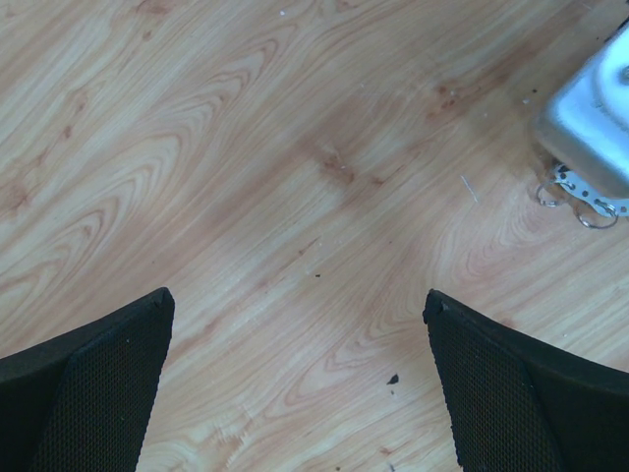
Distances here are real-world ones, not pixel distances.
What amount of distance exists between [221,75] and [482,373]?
0.920 feet

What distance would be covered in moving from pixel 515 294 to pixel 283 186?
0.615 ft

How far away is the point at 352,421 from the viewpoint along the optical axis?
32.8 centimetres

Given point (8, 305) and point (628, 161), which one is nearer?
point (628, 161)

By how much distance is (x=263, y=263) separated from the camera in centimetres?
32.2

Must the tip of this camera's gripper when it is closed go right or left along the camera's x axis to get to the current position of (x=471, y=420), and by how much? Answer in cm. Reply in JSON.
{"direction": "right", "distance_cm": 4.7}

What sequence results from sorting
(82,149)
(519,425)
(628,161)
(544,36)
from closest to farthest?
1. (519,425)
2. (628,161)
3. (544,36)
4. (82,149)

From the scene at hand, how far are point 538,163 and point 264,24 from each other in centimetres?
22.0

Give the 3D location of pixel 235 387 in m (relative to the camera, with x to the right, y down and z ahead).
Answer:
(-0.063, 0.120, 0.331)

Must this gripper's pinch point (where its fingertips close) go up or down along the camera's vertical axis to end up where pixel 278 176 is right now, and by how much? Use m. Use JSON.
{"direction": "up", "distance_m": 0.064}

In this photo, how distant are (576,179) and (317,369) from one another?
230 mm

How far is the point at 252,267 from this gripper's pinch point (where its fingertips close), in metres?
0.179

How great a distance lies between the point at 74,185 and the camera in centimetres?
32.5

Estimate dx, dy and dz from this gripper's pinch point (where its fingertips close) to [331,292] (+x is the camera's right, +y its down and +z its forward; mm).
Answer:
(19, 23, 172)

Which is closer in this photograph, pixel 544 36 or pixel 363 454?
pixel 544 36

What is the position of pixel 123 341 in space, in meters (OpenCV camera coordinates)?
(-0.049, 0.027, 0.106)

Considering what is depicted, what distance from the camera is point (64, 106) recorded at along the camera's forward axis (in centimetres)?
32.0

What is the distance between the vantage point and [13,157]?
32.6cm

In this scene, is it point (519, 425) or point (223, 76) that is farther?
point (223, 76)

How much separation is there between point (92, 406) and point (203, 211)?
0.240 m

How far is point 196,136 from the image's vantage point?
0.317 meters

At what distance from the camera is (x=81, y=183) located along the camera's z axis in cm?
32.4

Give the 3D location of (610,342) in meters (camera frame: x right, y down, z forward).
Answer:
(0.215, 0.078, 0.313)

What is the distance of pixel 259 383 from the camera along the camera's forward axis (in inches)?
13.00

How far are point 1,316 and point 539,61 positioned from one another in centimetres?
45.7

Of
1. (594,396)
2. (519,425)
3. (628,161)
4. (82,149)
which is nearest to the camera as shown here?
(594,396)

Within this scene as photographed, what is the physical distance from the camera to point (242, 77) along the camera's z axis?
311 millimetres
